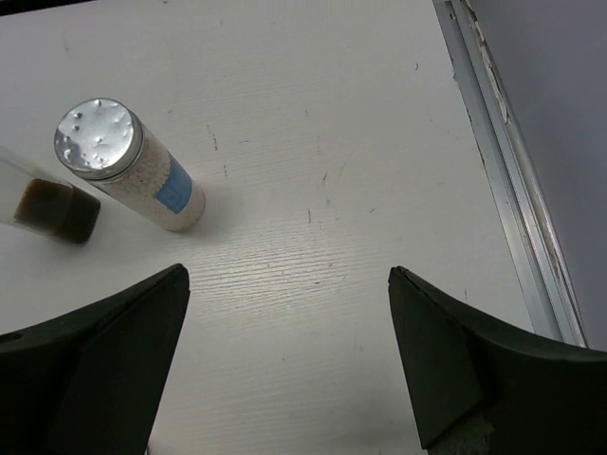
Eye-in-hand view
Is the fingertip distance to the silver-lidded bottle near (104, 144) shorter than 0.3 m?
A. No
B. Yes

B

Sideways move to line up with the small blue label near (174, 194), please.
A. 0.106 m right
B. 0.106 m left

B

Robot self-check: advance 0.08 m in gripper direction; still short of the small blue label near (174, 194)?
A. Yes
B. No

A

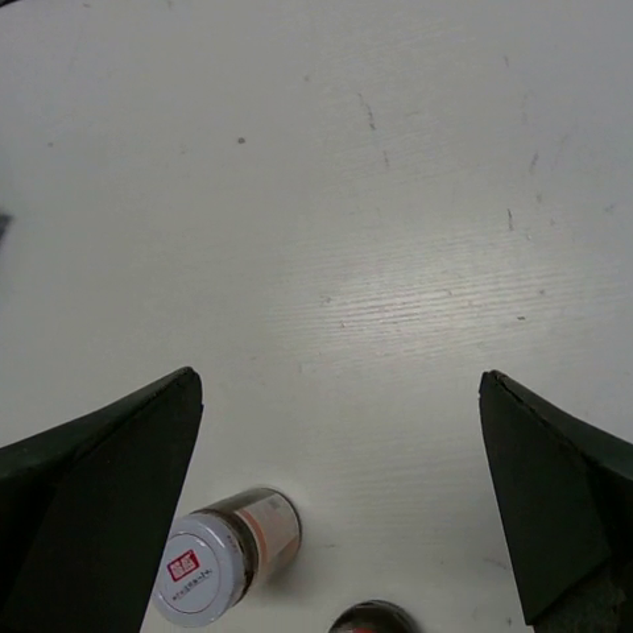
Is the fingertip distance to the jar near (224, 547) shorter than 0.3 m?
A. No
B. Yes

B

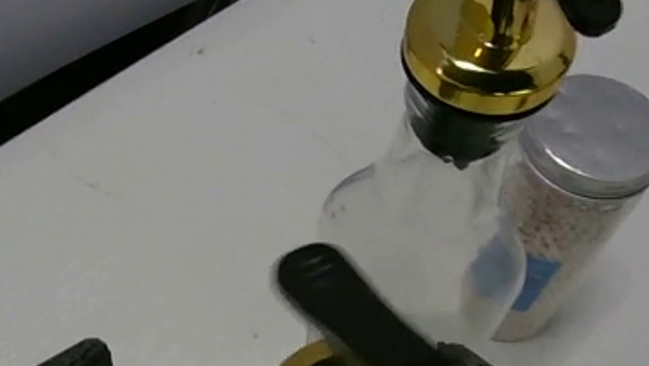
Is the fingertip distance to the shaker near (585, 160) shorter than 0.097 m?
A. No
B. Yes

A

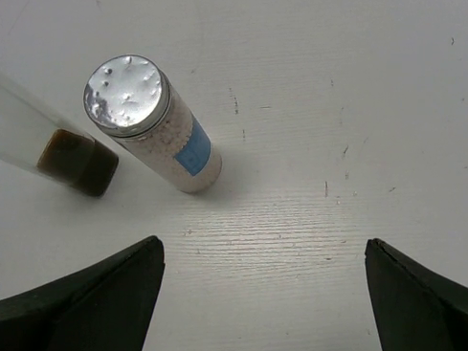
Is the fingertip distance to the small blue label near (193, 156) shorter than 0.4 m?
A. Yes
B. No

A

